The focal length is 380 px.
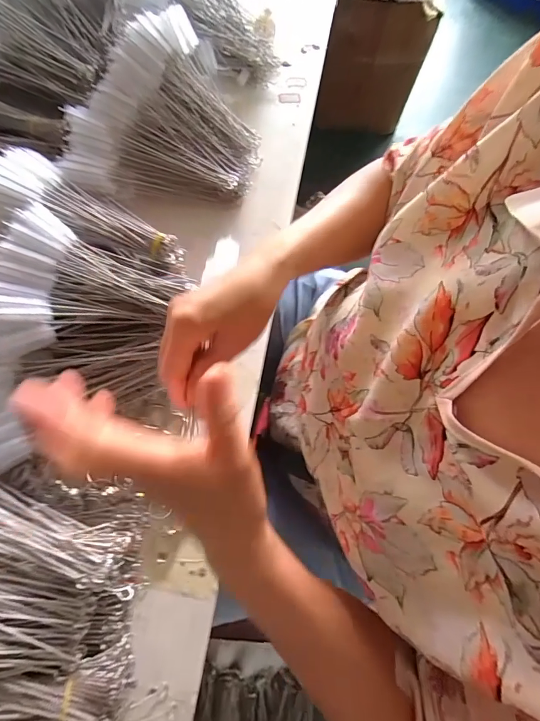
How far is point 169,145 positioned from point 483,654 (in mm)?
538

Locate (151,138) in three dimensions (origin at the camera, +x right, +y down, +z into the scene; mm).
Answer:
(-151, -285, 444)

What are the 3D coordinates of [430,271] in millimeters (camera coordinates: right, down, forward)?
(104, -60, 242)

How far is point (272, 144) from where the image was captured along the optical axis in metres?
0.544

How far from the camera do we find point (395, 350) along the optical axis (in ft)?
0.783

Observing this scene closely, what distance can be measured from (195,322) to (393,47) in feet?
4.293

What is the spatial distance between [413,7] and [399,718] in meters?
1.552

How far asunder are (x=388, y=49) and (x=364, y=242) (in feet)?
3.665

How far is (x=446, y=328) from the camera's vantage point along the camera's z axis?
0.220 metres

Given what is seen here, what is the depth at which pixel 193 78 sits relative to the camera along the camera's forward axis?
0.452 meters

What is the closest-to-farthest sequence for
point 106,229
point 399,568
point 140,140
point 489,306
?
point 489,306 < point 399,568 < point 106,229 < point 140,140

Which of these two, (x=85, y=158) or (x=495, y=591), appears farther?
(x=85, y=158)

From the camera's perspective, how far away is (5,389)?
0.354 metres

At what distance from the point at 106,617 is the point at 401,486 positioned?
287 mm

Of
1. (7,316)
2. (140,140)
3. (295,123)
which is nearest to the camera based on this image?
(7,316)

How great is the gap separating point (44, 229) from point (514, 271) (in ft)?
1.287

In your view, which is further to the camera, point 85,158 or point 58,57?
point 58,57

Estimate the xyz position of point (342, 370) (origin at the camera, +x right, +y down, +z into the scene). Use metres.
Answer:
(0.054, 0.005, 0.287)

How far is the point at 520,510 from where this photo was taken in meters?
0.187

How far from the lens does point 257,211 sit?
1.657 feet

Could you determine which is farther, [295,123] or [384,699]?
[295,123]

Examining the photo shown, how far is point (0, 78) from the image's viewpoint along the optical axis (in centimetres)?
45.5

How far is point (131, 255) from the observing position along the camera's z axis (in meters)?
0.400
